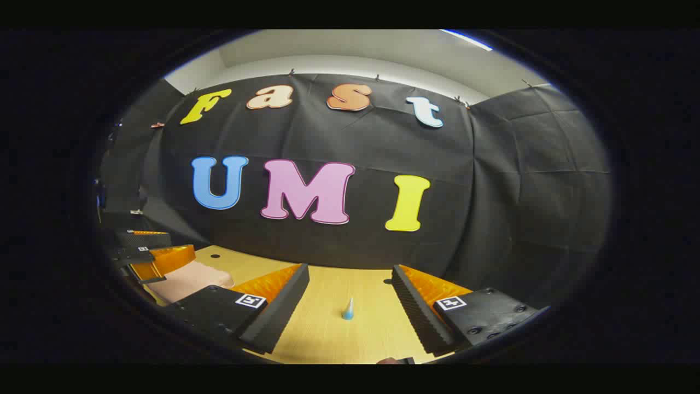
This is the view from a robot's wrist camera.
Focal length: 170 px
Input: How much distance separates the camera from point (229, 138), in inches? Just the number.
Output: 21.3
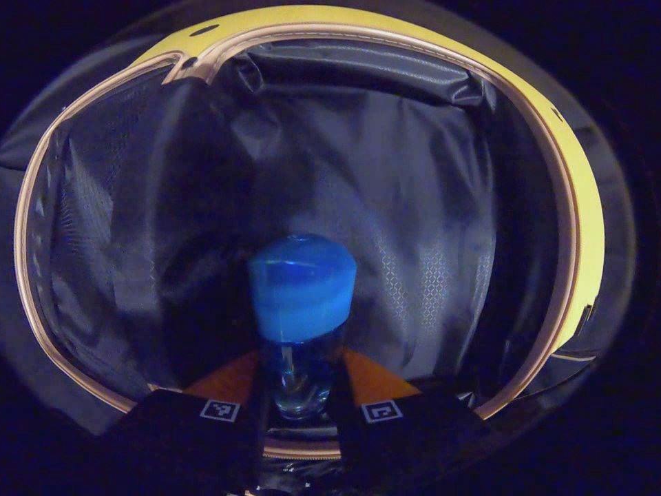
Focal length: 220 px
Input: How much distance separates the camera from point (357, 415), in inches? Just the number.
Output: 2.5
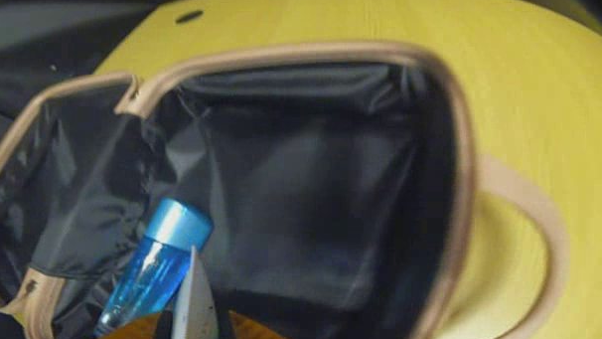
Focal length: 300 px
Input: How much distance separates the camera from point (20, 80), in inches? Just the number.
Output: 15.3
